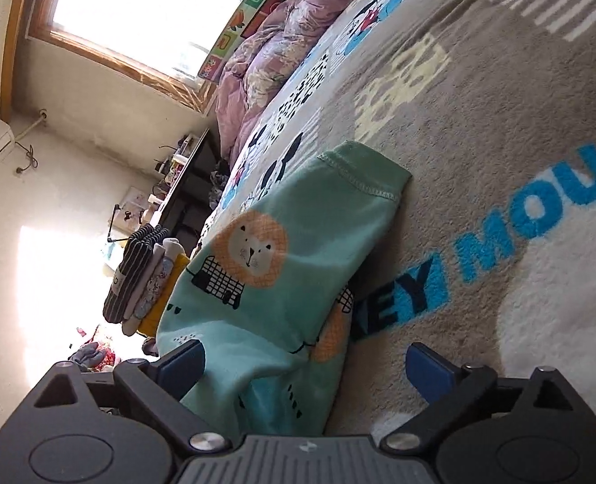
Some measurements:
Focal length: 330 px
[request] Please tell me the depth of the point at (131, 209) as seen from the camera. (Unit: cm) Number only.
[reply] 204
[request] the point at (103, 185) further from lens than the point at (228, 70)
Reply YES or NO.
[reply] YES.
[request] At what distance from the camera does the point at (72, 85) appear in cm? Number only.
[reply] 175
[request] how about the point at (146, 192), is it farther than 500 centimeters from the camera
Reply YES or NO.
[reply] NO.
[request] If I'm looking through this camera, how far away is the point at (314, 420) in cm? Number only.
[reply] 18
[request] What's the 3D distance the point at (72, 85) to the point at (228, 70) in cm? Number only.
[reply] 125
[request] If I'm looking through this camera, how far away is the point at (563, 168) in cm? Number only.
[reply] 12
